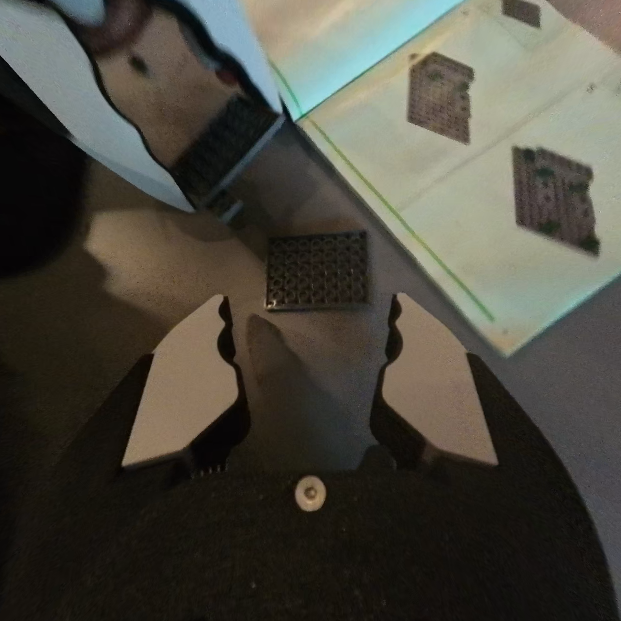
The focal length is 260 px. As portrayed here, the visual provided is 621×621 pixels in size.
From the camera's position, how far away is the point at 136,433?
6.4 centimetres

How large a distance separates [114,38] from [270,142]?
94mm

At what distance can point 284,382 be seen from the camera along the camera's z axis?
0.498 feet

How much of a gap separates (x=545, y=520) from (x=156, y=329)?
0.191m

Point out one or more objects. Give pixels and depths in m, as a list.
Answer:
- booklet (487, 188): 0.156 m

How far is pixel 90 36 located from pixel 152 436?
20.3 centimetres

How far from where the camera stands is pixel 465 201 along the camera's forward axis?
0.511 feet

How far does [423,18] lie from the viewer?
18.2cm

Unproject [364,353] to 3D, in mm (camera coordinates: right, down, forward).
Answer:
(31, 24, 149)

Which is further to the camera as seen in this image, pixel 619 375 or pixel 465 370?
pixel 619 375

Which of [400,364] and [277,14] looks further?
[277,14]

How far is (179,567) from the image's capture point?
0.134 feet

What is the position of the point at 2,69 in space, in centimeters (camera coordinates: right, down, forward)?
(-11.6, -9.1, 9.8)

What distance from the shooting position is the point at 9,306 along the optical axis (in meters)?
0.191

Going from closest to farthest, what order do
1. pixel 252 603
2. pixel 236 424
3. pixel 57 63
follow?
pixel 252 603 < pixel 236 424 < pixel 57 63

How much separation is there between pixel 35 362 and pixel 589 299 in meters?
0.340

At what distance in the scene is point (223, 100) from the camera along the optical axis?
203 millimetres

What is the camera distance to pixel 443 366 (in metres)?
0.083
